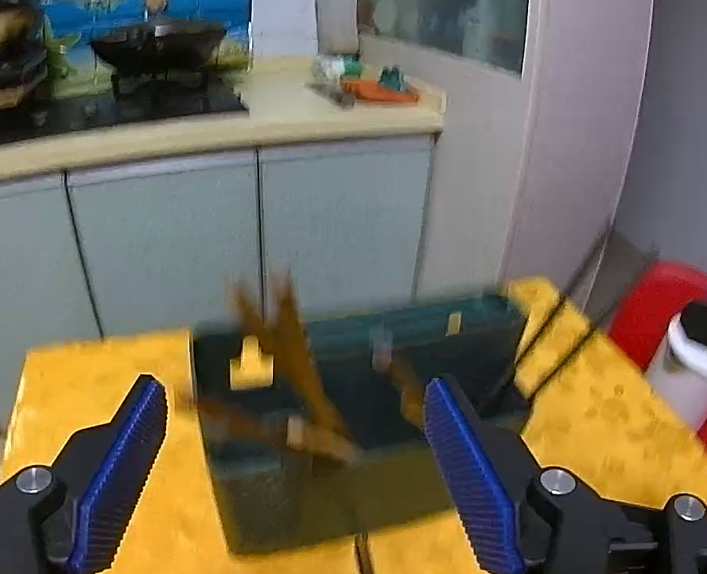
Of pixel (311, 110) and the red plastic stool @ (659, 292), which has the smaller depth?
I'd say the red plastic stool @ (659, 292).
how far is it the dark green utensil holder @ (333, 499) to the white bottle @ (691, 372)
Roughly 557 mm in a straight line.
When you look at this photo, can you tell me which of the two, the dark green utensil holder @ (333, 499) or pixel (2, 390), is positioned farther away from the camera that took it?
Pixel (2, 390), by depth.
What's the camera depth reading for the white bottle @ (691, 372)?
The white bottle @ (691, 372) sits about 558 mm away.
Given pixel (49, 335) and pixel (34, 168), return the one closer to the camera.
Looks like pixel (34, 168).
If I drew a straight line from pixel (252, 433) to the red plastic stool @ (659, 292), how long would it be?
That's roughly 797 mm.
Depth of pixel (63, 304) from the viewer?
It's 889 mm away.
